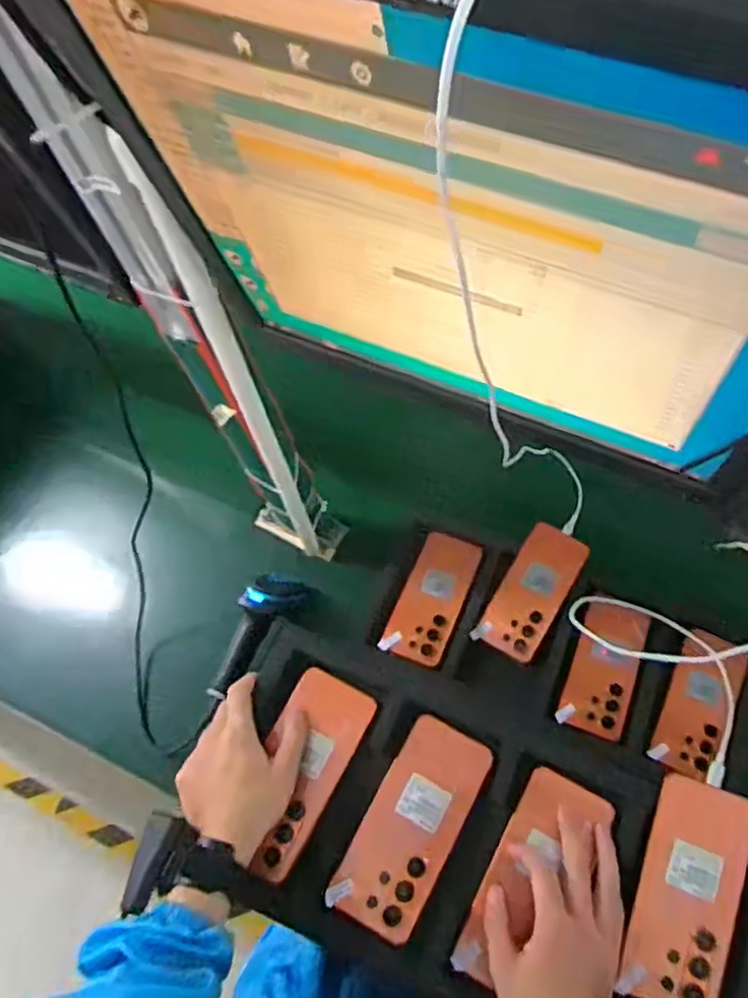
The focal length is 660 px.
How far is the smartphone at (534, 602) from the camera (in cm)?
84.8
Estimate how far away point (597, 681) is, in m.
0.803
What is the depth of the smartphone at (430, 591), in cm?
86.4
